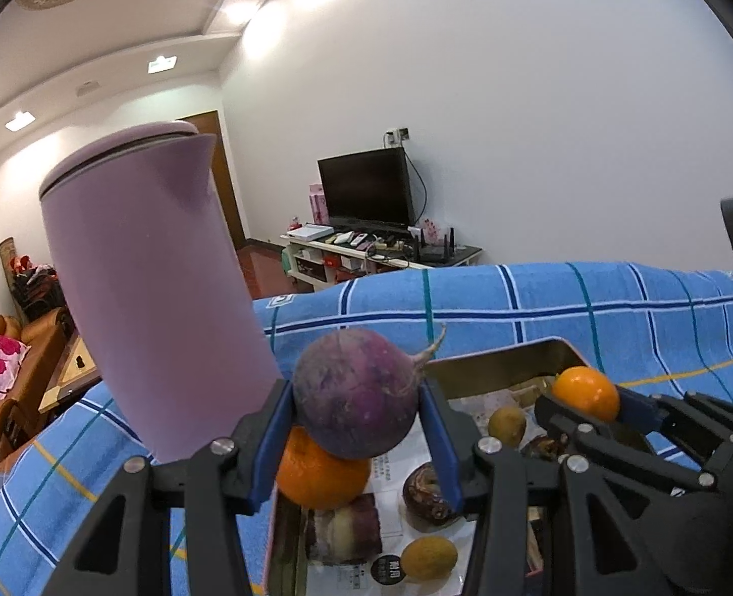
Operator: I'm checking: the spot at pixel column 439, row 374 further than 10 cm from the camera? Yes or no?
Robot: Yes
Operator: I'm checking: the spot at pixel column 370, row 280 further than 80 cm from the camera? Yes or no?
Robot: No
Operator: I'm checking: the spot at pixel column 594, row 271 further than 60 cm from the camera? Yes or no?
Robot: No
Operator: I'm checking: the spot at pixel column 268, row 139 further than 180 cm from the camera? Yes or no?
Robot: Yes
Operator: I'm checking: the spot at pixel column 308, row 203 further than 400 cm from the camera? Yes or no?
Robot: No
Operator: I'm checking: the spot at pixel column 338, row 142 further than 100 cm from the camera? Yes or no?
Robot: Yes
